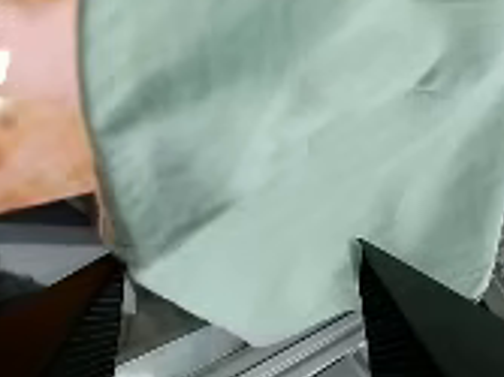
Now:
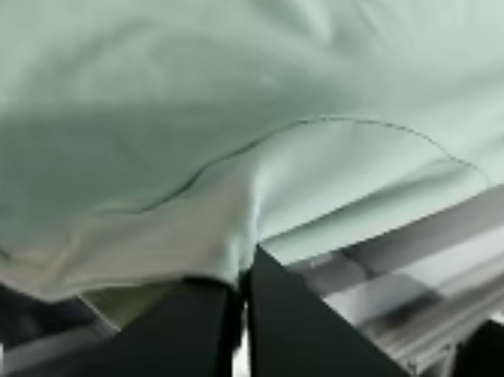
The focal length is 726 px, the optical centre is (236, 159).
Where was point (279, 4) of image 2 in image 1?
out of view
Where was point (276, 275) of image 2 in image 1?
on the gripper
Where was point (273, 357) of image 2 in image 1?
on the gripper
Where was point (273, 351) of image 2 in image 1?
on the gripper
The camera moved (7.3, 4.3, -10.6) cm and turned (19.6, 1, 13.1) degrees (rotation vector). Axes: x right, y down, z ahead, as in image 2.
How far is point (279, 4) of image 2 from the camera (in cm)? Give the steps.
Match in image 1: out of view, so can't triangulate
Depth ≈ 34.7 cm
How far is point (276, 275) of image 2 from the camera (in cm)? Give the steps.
Match in image 1: it moves with the camera, so can't triangulate
Depth ≈ 14.5 cm
